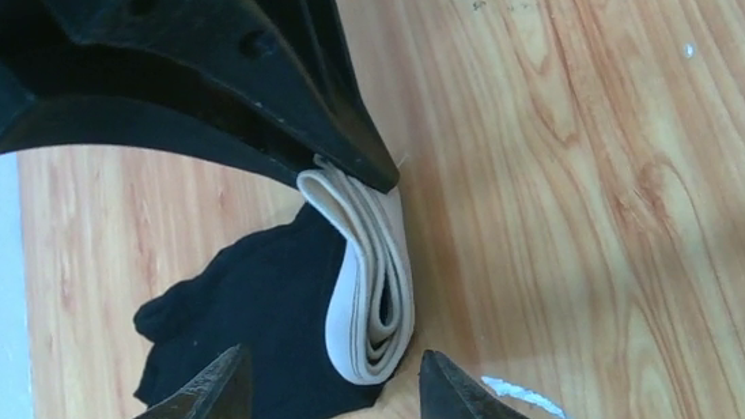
Ignoring sideways offset, the black cloth at (253, 302) is ahead of the fingertips along the gripper's pointing direction by 8.3 cm.
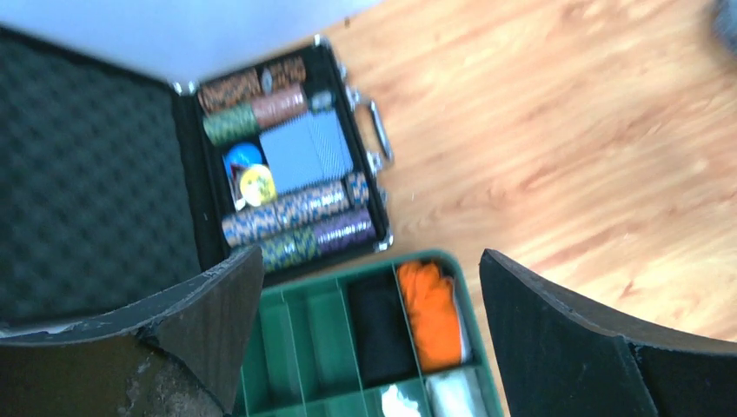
Ignoring sideways offset, the green tray at (300, 378) is ahead of the fingertips along the gripper's pointing direction by 3.2 cm.
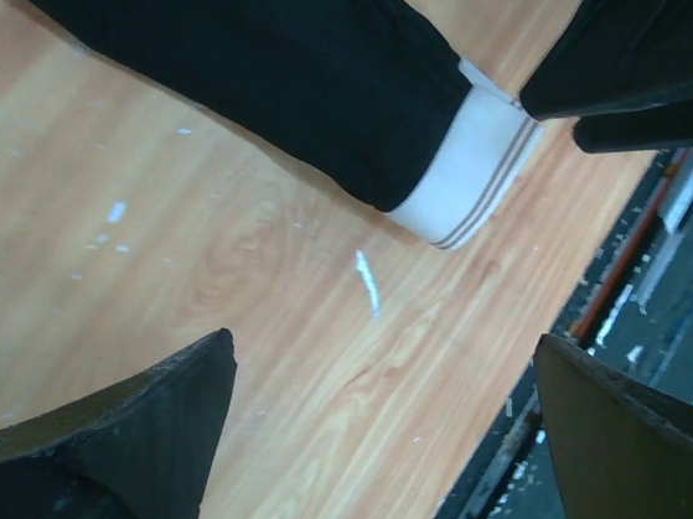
Ignoring sideways offset, the black cloth at (311, 57) is ahead of the fingertips along the gripper's pointing direction by 10.7 cm.
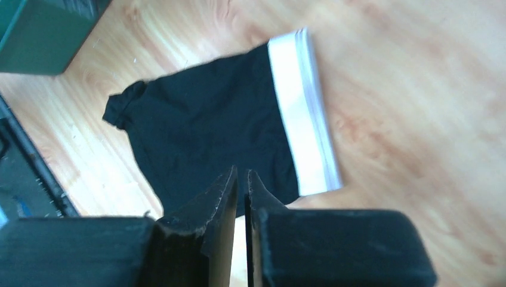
Ignoring sideways offset, the black cloth at (197, 116) is ahead of the fingertips along the gripper's pointing direction by 12.2 cm.
